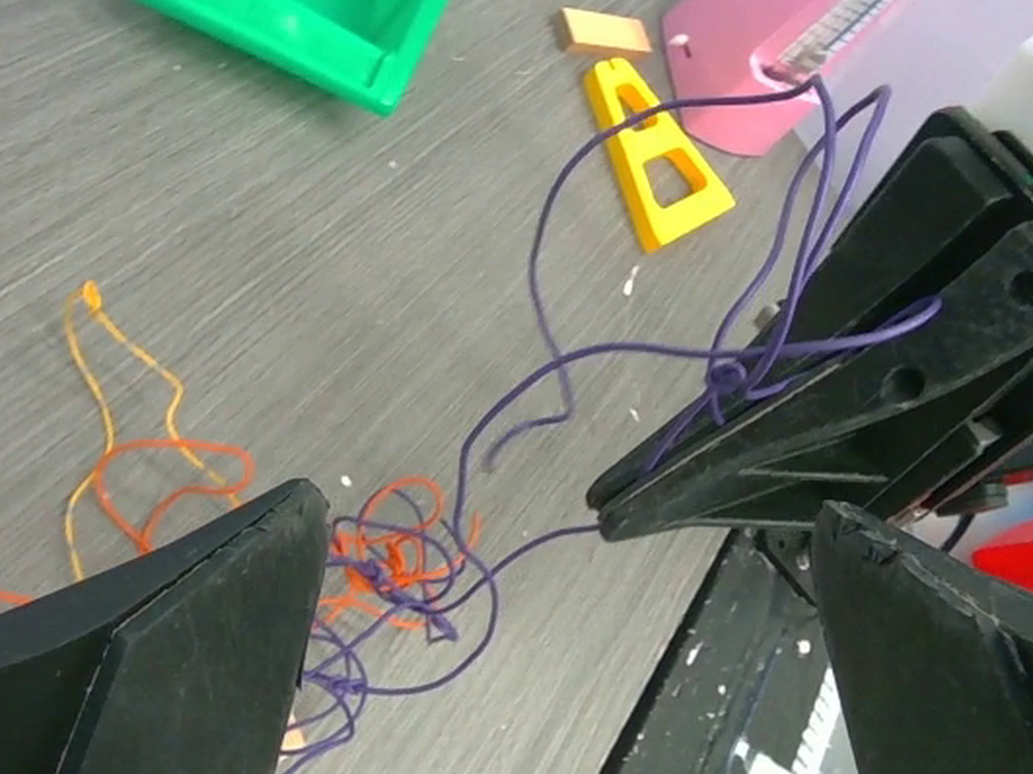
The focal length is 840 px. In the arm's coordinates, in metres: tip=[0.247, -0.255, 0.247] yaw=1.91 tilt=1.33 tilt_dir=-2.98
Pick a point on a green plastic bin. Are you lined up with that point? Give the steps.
Green plastic bin: pixel (294, 10)
Spot straight below the gripper: (210, 644)
Offset right in the image ≈ -0.022 m (as if seen from straight overhead; perspective puts the point's pixel right of the landing spot)
Offset up in the image ≈ 0.270 m
Image right, in the arm's axes = (cos(yaw), sin(yaw)) = (cos(1.91), sin(1.91)) = (-0.333, 0.943)
Image up, in the arm's axes = (-sin(yaw), cos(yaw)) = (-0.943, -0.333)
Move = offset right × image right + offset up × image up = -0.022 × (-0.333, 0.943) + 0.270 × (-0.943, -0.333) = (-0.247, -0.111) m
New position = tip + move = (0.247, -0.255) + (-0.247, -0.111) = (0.000, -0.366) m
Distance to move = √((-0.247)² + (-0.111)²) = 0.271 m
Lined up (within 0.02 m)? 0.271 ≥ 0.02, so no
